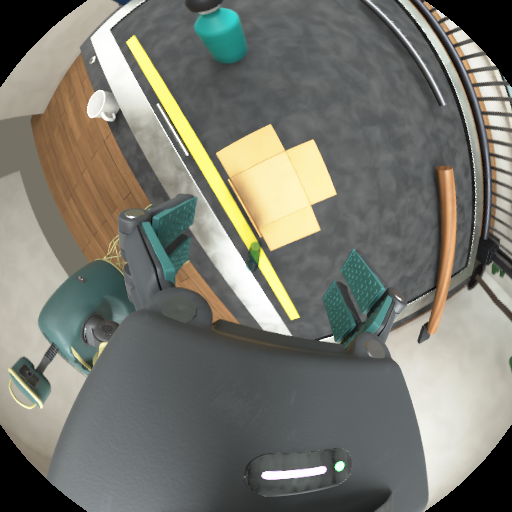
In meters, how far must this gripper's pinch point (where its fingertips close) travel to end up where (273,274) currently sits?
0.35

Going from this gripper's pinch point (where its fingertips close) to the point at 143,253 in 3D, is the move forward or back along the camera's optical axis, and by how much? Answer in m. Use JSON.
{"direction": "back", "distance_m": 0.075}

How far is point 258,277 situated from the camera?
493mm

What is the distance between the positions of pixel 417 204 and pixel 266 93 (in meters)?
0.46

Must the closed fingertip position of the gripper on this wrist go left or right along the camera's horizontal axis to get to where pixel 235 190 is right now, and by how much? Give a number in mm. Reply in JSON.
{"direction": "left", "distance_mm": 46}

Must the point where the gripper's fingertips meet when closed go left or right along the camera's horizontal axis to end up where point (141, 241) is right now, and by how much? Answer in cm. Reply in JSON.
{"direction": "left", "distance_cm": 5.0}

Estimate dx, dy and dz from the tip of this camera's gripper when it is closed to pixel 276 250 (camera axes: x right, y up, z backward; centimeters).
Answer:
(4.1, 1.2, -31.9)

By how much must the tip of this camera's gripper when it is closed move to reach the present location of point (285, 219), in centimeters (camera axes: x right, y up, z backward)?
(5.7, 8.0, -27.5)

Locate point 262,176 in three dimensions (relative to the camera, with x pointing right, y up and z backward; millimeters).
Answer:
(13, 165, -359)

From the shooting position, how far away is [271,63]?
0.23 metres

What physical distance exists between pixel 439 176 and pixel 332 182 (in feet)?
1.02

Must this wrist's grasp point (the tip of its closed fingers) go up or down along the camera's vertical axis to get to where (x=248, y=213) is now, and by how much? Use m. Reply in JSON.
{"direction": "up", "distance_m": 0.078}

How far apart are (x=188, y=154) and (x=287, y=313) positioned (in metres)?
0.51

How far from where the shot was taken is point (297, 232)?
417 mm

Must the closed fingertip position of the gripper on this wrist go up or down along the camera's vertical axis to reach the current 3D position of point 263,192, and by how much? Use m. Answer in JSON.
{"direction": "up", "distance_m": 0.133}

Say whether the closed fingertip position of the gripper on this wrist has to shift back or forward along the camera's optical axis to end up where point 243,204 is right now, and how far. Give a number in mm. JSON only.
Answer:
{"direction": "forward", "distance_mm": 204}

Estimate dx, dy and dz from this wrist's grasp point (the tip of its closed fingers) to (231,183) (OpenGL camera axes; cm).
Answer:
(-5.3, 13.0, -18.6)

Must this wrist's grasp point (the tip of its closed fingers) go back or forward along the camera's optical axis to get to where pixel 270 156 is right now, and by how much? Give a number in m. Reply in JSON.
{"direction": "forward", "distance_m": 0.209}

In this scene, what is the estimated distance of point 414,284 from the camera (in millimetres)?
466

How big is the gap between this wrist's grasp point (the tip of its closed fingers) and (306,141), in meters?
0.31
